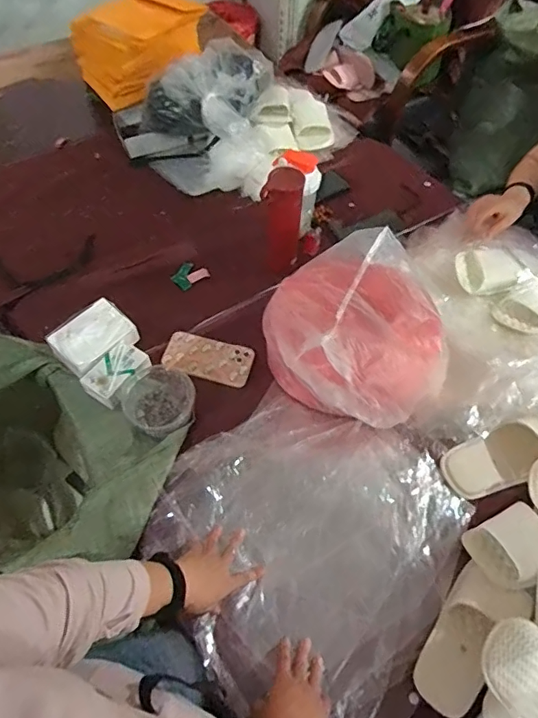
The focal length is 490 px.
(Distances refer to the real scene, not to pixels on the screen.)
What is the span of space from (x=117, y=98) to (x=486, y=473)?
1.217 m

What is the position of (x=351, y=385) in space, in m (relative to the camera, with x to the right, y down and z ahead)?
(0.116, 0.037, 0.693)

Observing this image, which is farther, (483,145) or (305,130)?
(483,145)

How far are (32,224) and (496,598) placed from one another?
1.067 m

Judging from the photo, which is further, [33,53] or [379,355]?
[33,53]

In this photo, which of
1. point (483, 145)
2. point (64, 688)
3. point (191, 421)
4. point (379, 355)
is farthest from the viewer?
point (483, 145)

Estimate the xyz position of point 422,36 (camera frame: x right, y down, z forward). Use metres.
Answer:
(0.506, -1.066, 1.632)

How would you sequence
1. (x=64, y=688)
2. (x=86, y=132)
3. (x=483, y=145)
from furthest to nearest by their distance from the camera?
(x=483, y=145), (x=86, y=132), (x=64, y=688)

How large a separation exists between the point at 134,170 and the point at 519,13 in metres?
1.500

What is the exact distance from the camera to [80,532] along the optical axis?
27.78 inches

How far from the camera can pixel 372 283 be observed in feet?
2.653

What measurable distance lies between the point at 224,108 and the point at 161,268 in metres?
0.407

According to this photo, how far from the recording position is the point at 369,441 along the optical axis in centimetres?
80.7

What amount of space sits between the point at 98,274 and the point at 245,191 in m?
0.396

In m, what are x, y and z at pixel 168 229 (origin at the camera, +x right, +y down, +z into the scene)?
(-0.219, -0.282, 1.076)

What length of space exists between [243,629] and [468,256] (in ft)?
2.475

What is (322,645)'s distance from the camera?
676mm

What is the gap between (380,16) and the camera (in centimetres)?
165.3

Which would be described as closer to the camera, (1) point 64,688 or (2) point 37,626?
(1) point 64,688

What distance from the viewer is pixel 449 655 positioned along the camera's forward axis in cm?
65.6

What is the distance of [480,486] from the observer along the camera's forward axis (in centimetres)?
77.7

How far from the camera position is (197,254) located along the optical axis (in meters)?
1.022

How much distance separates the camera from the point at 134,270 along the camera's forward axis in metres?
0.994
